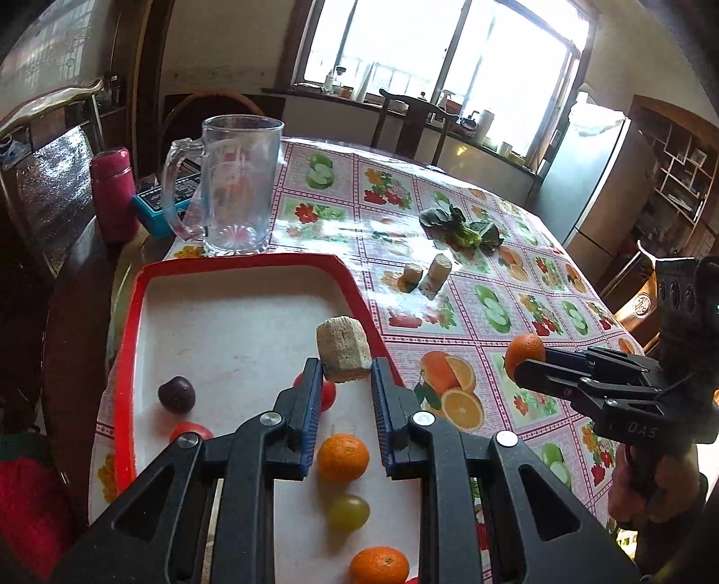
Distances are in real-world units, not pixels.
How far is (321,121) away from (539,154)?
59.43 inches

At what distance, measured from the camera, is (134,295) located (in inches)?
7.39

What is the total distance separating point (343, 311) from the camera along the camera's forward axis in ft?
0.883

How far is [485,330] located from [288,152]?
415mm

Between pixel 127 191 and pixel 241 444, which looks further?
pixel 127 191

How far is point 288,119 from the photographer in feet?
4.417

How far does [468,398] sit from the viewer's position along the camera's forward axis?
235mm

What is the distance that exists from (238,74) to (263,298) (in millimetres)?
1630

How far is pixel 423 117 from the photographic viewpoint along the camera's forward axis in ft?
4.080

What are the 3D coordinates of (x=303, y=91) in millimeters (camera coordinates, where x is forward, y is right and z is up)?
(1240, -239, 1143)

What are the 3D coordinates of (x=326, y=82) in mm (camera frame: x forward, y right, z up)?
(1261, -108, 1231)

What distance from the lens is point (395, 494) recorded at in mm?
159

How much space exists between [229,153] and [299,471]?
0.787 feet

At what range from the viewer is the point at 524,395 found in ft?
0.823

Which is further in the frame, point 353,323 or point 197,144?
point 197,144

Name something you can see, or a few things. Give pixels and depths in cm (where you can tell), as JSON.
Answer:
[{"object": "red-rimmed tray", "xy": [135, 342], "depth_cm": 17.4}, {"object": "orange", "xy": [525, 348], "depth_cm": 14.9}, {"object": "pale corn-cob chunk", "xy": [343, 348], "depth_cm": 12.4}, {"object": "green grape", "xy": [348, 512], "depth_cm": 12.9}, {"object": "clear glass mug", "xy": [234, 184]}, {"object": "dark plum", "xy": [176, 394], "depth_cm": 15.4}]

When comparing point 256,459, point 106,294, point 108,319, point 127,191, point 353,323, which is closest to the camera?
point 256,459

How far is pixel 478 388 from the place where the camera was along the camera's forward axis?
0.246 metres
